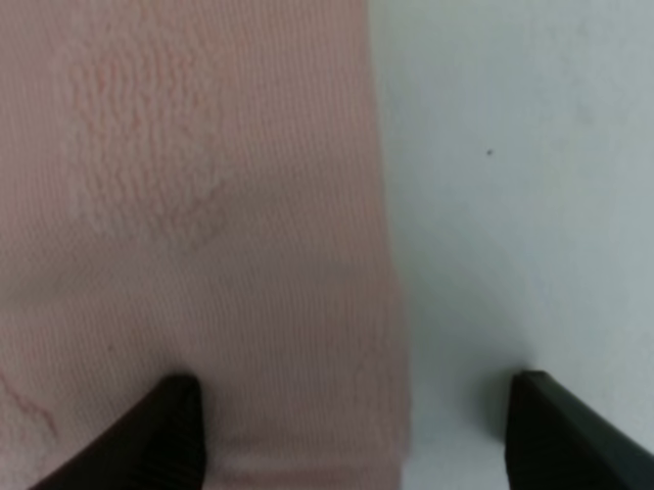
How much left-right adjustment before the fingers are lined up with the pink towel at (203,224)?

Close to 2.7 cm left.

